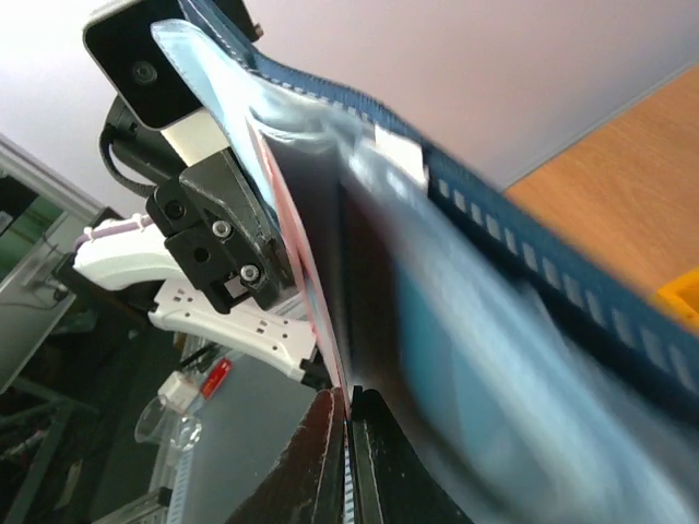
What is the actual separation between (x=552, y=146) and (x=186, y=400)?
2.801ft

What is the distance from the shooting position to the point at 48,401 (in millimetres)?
3174

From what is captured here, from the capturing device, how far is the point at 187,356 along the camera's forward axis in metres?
1.05

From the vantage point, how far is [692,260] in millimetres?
445

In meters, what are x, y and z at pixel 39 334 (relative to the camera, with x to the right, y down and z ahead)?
(-0.620, 0.153, 0.858)

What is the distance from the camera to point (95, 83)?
1.973ft

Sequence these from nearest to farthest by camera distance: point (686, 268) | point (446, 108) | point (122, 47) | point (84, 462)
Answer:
1. point (122, 47)
2. point (686, 268)
3. point (446, 108)
4. point (84, 462)

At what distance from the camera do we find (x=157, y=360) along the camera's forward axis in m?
3.05

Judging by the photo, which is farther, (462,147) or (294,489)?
(462,147)

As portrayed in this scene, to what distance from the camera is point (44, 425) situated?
3086 mm

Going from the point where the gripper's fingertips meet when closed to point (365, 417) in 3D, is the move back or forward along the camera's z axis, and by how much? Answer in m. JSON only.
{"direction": "back", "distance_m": 0.019}

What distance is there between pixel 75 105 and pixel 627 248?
0.76m

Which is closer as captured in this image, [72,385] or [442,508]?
[442,508]

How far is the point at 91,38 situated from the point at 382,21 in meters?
0.53

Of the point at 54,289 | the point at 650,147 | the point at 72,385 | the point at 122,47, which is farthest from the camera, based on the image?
the point at 72,385

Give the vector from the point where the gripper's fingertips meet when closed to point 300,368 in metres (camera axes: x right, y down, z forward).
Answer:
(-0.053, 0.092, 0.398)

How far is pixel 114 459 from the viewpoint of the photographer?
2.60 metres

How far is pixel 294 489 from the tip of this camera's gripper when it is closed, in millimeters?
42

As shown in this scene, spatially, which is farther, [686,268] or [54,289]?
[54,289]

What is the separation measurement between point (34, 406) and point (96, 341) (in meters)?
0.77

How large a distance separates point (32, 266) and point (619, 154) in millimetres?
1006

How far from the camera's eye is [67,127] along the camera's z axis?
2.087 feet

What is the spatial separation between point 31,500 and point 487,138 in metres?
3.48

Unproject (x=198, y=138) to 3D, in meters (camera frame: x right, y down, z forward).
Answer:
(-0.060, -0.049, 0.174)

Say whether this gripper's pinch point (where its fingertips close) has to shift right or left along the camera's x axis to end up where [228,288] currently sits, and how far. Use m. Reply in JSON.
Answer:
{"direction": "left", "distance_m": 0.055}

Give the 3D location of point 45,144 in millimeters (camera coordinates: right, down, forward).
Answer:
(-460, -175, 649)

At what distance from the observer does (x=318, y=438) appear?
69 mm
